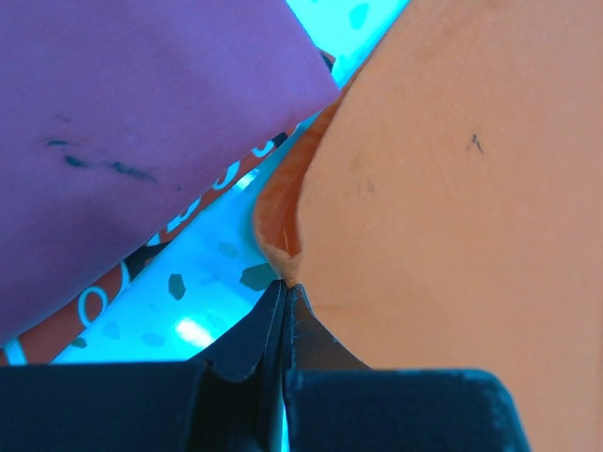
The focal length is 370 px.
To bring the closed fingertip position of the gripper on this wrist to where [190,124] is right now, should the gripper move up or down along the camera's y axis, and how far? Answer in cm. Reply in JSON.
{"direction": "up", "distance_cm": 6.0}

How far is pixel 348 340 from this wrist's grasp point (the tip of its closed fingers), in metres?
0.085

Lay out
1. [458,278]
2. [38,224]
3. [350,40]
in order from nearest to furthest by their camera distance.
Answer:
[38,224] → [350,40] → [458,278]

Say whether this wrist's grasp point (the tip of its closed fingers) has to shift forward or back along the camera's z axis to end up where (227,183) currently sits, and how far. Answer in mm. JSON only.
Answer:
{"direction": "forward", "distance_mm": 19}

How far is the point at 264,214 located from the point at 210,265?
0.040m

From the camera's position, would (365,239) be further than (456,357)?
No

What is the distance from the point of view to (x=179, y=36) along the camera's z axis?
12.6 cm

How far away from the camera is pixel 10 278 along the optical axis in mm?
114

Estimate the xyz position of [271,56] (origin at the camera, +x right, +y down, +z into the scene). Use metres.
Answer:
(-0.014, -0.066, 0.140)

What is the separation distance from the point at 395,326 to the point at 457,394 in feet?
0.668

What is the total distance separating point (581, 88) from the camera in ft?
0.873

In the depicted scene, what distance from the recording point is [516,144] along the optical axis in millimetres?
248

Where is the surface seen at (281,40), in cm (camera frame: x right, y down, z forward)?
(-1.0, -7.3, 14.2)

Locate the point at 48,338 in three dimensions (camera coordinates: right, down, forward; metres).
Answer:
(-0.105, 0.044, 0.146)

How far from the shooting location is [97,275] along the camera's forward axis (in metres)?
0.135

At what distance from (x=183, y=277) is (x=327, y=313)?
0.080 metres

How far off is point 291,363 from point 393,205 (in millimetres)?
156

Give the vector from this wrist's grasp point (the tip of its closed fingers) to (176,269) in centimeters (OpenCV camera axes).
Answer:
(-5.8, -0.4, 3.8)

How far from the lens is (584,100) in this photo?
26.9 cm

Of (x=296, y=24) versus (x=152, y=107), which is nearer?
(x=152, y=107)

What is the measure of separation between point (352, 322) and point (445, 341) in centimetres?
7.6

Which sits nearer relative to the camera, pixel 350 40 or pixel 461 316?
pixel 350 40

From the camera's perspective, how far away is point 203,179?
5.31 inches

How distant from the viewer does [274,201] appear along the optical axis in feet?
0.613

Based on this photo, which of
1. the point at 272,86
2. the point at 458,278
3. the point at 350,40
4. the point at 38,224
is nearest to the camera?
the point at 38,224

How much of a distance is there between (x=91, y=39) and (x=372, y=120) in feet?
0.446

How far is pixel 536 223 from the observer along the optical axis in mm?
265
